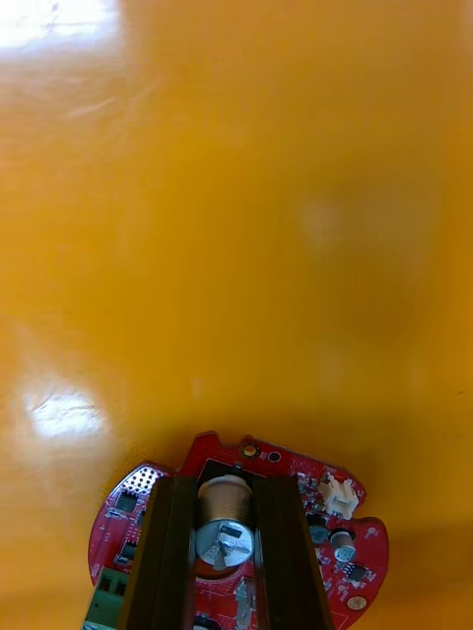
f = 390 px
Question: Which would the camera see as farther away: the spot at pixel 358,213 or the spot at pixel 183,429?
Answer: The spot at pixel 183,429

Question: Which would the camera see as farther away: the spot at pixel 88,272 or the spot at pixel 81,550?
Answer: The spot at pixel 81,550

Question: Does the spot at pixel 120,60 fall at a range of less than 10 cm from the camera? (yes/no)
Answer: Yes

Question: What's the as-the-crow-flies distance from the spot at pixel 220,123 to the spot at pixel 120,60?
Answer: About 2.2 cm

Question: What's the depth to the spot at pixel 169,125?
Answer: About 7.9 cm

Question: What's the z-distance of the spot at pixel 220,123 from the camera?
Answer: About 8.0 cm

